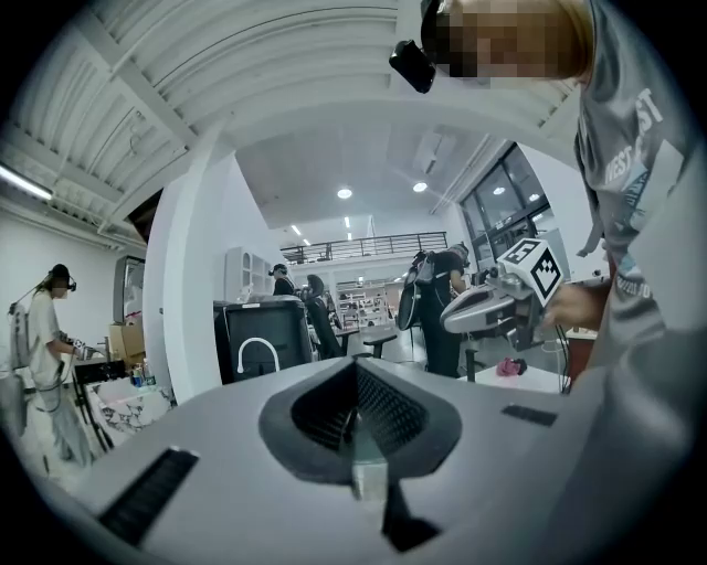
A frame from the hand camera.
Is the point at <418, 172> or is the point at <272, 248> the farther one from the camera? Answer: The point at <418, 172>.
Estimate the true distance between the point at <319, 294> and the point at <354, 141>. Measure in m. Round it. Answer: 4.7 metres.
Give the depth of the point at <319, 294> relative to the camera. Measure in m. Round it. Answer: 1.1 metres.
